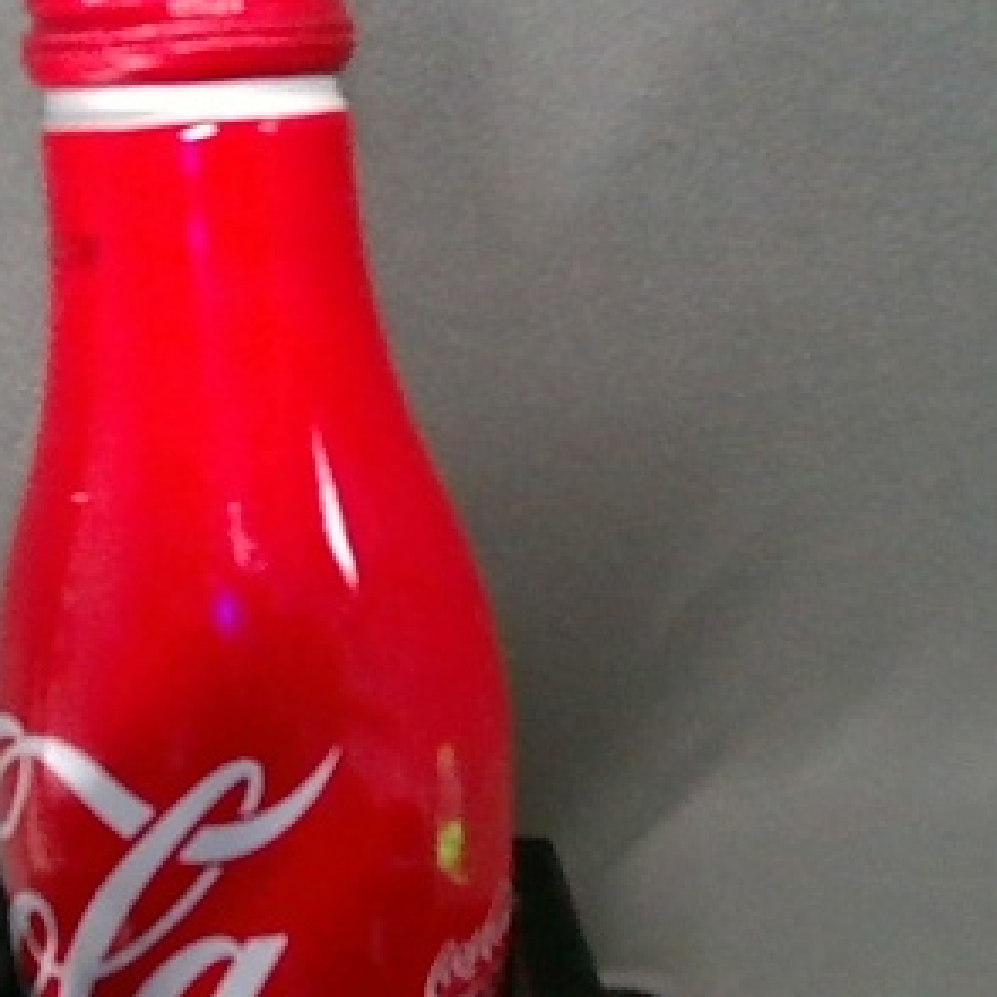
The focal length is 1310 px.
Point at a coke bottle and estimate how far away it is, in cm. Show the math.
Pixel: (245, 737)
Opposite edges: (11, 557), (469, 557)
Apparent span = 469 - 11 = 458 px
True span ~ 4.0 cm
Depth = focal length * true span / apparent span = 1310 * 4.0 / 458 = 11.4 cm
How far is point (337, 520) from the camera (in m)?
0.109
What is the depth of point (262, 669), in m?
0.107
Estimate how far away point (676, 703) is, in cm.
16.0
